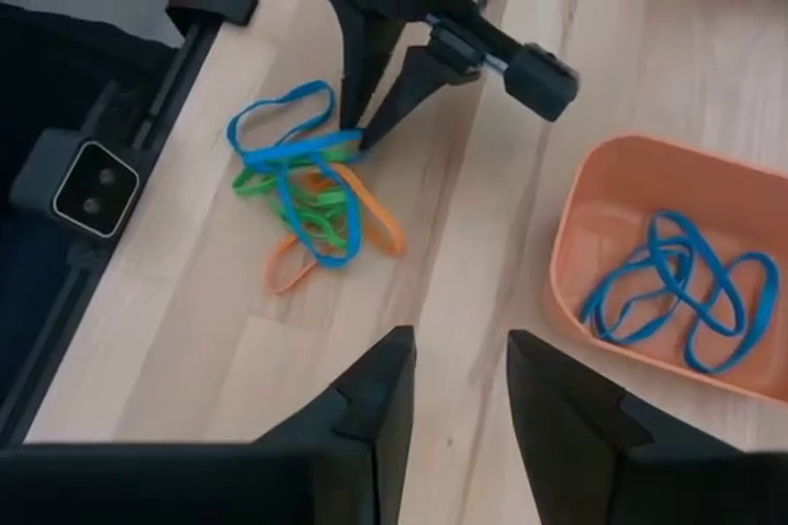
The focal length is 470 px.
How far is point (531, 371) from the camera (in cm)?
8.9
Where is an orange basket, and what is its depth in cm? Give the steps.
Position in the image: (758, 210)
Opposite edges: (703, 381), (763, 169)
Apparent size = sqrt((763 - 703)**2 + (381 - 169)**2) = 220 px
Physical size ~ 11.1 cm
Depth = focal length * physical size / apparent size = 470 * 11.1 / 220 = 23.7 cm
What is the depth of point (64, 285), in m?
0.272
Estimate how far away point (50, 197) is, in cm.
22.8
